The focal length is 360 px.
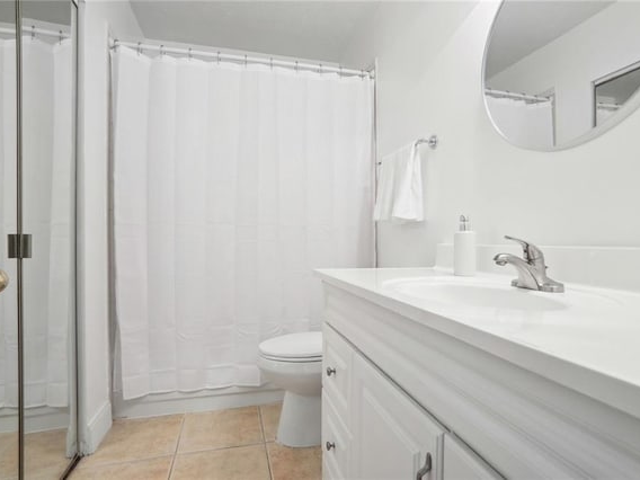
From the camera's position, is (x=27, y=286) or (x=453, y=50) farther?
(x=453, y=50)

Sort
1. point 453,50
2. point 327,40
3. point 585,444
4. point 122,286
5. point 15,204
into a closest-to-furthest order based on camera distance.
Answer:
point 585,444 < point 15,204 < point 453,50 < point 122,286 < point 327,40

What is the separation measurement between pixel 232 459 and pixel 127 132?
1630 mm

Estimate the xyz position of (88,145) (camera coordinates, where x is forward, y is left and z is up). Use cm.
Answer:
(159, 100, 41)

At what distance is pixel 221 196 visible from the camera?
196 cm

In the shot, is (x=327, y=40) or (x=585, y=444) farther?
(x=327, y=40)

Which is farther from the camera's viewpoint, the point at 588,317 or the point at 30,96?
the point at 30,96

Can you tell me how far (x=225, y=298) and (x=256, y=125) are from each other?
3.18ft

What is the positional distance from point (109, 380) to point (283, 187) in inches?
52.6

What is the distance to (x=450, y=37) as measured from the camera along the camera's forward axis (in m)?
1.38

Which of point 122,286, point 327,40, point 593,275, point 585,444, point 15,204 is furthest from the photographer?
point 327,40

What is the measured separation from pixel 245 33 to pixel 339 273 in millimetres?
2103

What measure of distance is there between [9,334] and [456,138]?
1523 mm

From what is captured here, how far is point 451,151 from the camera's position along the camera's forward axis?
1.37 meters

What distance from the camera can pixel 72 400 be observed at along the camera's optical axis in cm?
151

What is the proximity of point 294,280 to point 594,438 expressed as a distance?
175 centimetres

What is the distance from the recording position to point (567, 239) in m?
0.90

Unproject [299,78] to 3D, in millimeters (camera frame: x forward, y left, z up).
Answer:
(2062, 118, 926)

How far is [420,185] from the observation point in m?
1.53

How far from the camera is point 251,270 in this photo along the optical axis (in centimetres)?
200

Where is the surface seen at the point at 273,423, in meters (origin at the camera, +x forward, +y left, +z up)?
(1.87, 0.24, -0.95)

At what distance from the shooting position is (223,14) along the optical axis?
227cm

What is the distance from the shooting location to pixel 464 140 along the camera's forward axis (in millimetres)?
1297
